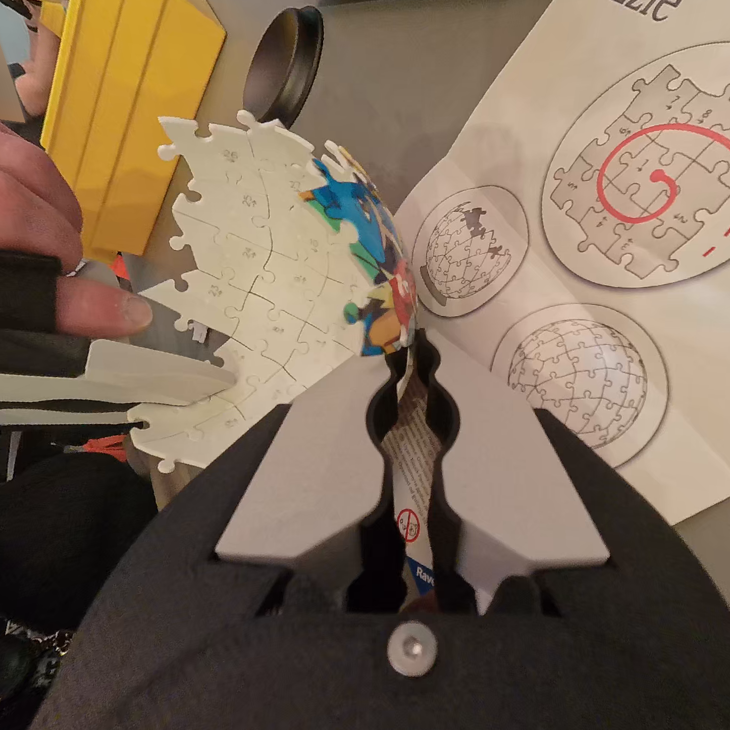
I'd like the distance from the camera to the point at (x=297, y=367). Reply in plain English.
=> In this image, the depth of the point at (x=297, y=367) is roughly 18.8 cm.
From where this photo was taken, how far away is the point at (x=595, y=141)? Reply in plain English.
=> The z-distance from the camera to the point at (x=595, y=141) is 11.5 cm.
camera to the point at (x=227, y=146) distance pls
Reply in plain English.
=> Seen from the camera, the point at (x=227, y=146) lies at a depth of 15.7 cm.
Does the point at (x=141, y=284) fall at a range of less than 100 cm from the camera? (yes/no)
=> Yes
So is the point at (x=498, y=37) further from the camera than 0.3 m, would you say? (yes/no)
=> No
